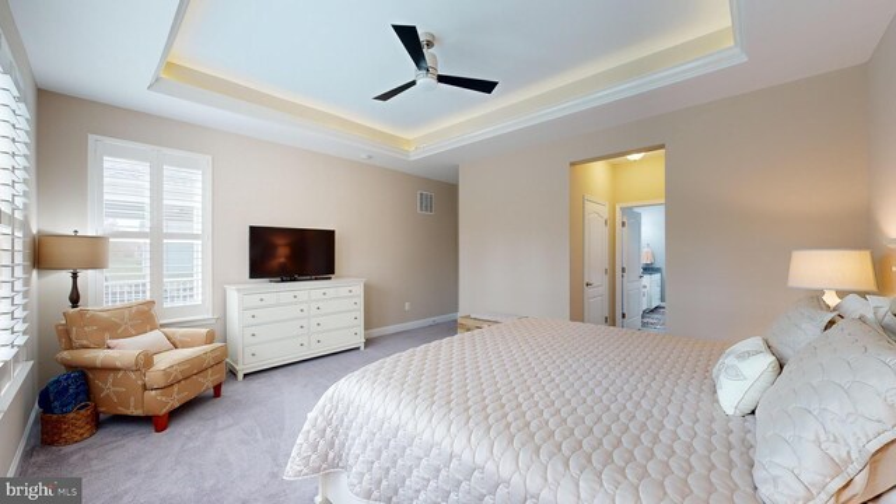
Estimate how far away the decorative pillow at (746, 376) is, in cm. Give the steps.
Endpoints: (766, 340), (720, 407)
Physical size ≈ 29.7 cm
Size in the image = √((766 - 720)² + (407 - 340)²) = 81 px
Focal length ≈ 350 px
Depth = focal length × physical size / size in the image = 350 × 29.7 / 81 = 128.3 cm
